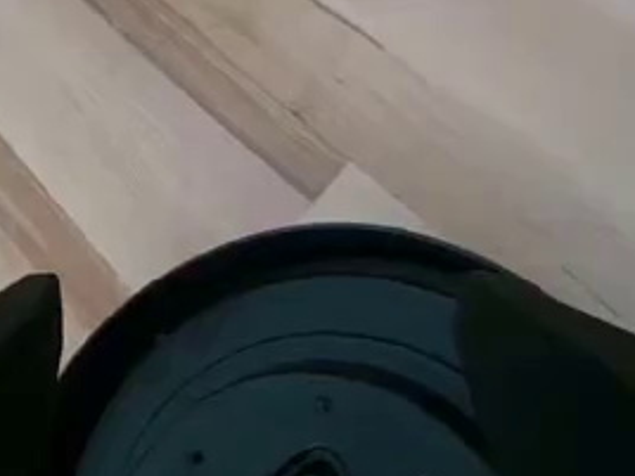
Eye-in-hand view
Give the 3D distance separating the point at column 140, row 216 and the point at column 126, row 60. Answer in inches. 2.7
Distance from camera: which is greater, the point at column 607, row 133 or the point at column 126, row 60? point at column 126, row 60
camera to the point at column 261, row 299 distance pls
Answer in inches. 9.2
